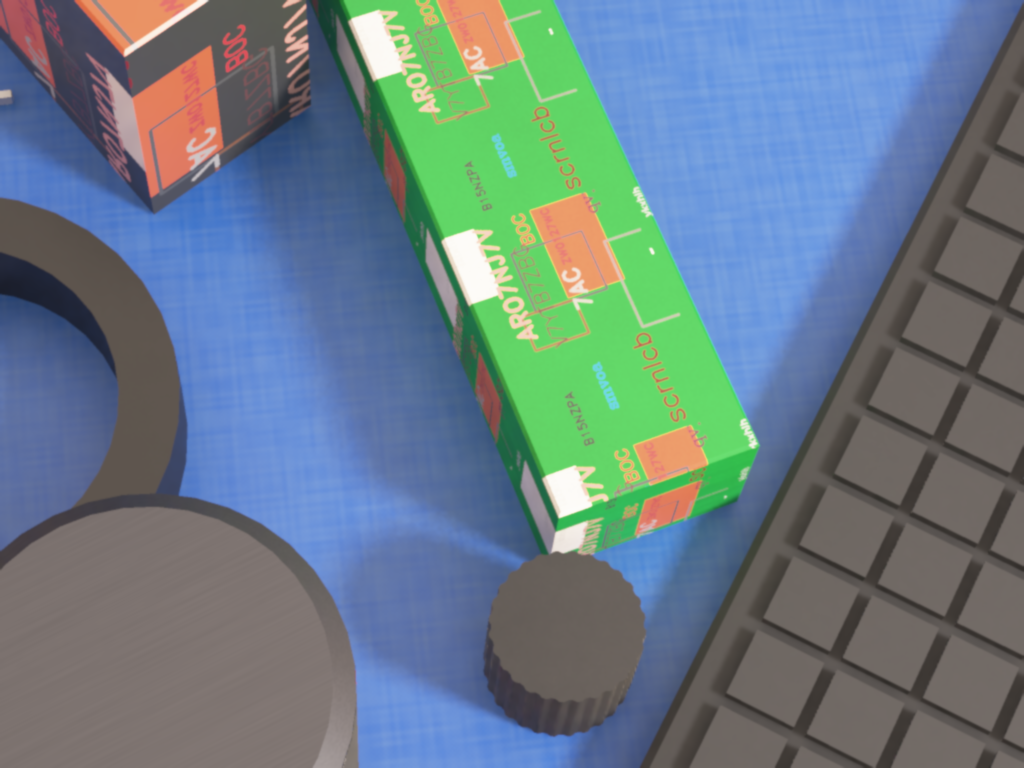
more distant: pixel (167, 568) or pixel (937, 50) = pixel (937, 50)
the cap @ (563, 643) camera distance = 19.8 in
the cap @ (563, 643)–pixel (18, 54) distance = 7.9 in
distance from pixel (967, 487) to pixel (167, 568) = 7.8 in
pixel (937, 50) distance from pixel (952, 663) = 6.5 in
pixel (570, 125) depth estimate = 21.4 in
